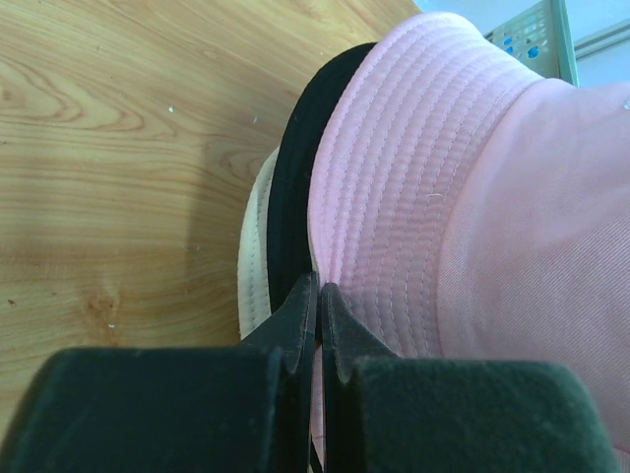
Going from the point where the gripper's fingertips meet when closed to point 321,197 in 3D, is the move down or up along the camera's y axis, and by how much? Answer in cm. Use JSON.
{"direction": "up", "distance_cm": 3.4}

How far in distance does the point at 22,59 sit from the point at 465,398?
209 mm

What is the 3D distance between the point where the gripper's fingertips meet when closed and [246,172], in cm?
12.5

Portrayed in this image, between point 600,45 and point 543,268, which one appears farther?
point 600,45

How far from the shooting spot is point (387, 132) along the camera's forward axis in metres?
0.153

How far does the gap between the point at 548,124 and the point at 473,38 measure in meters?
0.063

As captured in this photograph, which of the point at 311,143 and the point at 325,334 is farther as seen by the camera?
the point at 311,143

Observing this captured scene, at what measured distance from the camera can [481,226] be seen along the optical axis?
13.8cm

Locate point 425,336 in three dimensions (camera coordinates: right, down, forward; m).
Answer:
(0.038, 0.035, 0.139)

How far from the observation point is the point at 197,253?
0.688 feet

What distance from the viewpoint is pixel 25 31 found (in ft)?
0.537

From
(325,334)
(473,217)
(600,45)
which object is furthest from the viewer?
(600,45)

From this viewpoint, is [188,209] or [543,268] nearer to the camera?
[543,268]

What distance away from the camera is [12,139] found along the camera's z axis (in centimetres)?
15.3

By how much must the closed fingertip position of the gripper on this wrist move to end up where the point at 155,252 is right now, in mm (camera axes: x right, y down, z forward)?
(-82, -12, 42)

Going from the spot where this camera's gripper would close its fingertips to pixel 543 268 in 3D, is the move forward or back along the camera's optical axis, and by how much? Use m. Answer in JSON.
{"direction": "back", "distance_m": 0.027}

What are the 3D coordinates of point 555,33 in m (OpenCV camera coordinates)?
(0.222, -0.195, 0.359)

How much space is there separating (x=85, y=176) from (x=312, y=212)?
0.109 meters

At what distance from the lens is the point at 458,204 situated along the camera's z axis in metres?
0.145

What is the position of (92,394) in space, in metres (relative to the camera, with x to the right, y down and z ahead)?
(-0.019, 0.013, 0.032)

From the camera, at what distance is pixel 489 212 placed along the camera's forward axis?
0.456 ft

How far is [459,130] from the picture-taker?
15.4cm

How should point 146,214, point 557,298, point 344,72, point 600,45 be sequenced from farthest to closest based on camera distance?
point 600,45, point 146,214, point 344,72, point 557,298

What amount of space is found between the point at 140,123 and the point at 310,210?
0.116 meters

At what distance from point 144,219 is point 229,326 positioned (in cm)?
7.5

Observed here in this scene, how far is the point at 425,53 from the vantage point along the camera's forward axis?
16.4cm

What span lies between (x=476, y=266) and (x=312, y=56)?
0.266 m
